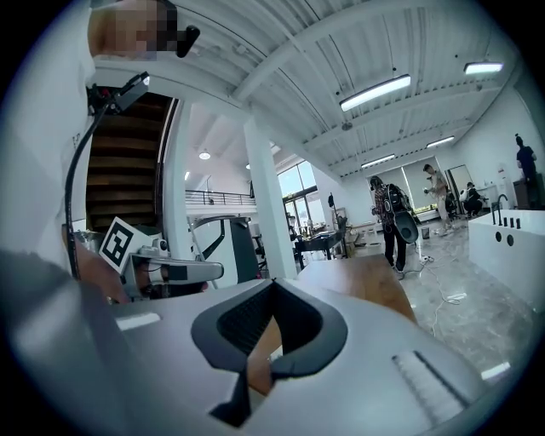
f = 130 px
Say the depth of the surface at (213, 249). 1.264m
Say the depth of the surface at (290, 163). 7.025m
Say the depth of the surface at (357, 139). 2.712m
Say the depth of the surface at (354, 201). 5.110m
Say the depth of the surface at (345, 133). 2.150m
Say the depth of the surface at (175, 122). 1.187m
